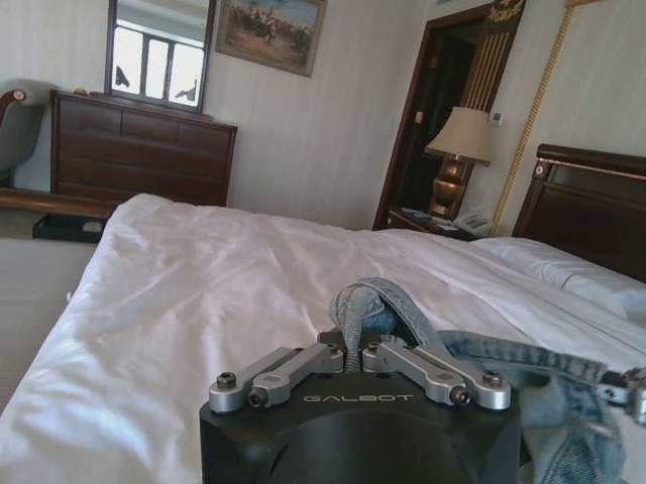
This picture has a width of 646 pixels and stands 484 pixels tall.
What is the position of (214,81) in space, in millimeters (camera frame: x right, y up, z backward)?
(-910, 1365, -3260)

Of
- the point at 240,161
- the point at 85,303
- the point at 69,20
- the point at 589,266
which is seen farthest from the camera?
the point at 240,161

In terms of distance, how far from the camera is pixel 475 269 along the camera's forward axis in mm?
1365

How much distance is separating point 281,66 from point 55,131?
1.791 m

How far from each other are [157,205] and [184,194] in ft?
5.525

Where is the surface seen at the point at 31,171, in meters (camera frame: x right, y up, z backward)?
(-2.244, 0.574, -3.016)

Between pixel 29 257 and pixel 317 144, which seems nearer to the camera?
pixel 29 257

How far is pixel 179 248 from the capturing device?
1070mm

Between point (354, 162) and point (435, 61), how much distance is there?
119.1 cm

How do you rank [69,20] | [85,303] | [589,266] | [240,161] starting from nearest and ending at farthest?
1. [85,303]
2. [589,266]
3. [69,20]
4. [240,161]

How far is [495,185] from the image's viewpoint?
2.685m

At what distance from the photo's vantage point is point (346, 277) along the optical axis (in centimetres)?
116.4

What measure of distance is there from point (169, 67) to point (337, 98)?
1450 millimetres

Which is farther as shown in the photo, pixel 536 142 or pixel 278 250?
pixel 536 142

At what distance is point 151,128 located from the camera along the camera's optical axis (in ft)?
9.054

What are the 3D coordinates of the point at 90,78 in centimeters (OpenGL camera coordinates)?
(-176.0, 126.6, -295.8)

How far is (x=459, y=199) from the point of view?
9.407 feet

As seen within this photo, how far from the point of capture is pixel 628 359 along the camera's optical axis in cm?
89.4

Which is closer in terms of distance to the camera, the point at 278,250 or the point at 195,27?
the point at 278,250

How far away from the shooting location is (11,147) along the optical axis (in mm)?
2519

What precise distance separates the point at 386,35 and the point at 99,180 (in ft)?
8.930

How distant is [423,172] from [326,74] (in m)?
1.325

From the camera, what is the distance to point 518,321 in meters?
1.064
